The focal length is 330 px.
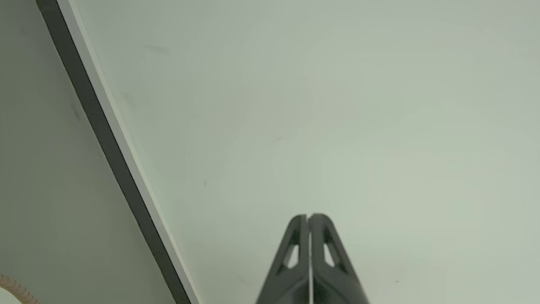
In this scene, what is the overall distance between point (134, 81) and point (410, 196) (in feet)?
1.985

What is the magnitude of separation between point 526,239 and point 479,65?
1.341ft

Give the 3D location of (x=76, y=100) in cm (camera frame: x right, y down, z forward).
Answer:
(-38.6, -10.0, 70.4)

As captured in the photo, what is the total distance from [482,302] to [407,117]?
1.752 feet

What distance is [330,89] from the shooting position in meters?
0.622

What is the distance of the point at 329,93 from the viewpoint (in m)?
0.625

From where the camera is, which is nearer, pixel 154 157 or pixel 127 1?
pixel 127 1

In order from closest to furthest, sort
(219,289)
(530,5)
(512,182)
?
(530,5)
(512,182)
(219,289)

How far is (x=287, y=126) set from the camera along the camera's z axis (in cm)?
66.2

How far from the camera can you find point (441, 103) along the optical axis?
0.595 meters

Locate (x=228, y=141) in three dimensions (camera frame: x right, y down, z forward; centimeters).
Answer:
(-8.3, -2.0, 69.5)

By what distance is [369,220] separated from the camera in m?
0.704

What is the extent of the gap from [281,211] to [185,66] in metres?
0.352

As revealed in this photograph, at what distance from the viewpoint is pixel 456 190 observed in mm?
645

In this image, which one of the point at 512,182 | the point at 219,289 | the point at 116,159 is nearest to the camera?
the point at 512,182

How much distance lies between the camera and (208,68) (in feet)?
2.128

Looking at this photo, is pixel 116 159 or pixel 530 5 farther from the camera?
pixel 116 159

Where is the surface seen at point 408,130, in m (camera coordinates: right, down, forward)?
(0.269, -0.042, 0.623)

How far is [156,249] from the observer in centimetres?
82.4

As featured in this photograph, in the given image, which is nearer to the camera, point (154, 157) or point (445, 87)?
point (445, 87)

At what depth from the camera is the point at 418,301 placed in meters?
0.757

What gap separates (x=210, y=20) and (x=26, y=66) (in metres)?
0.326

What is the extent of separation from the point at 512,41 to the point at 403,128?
0.229 m
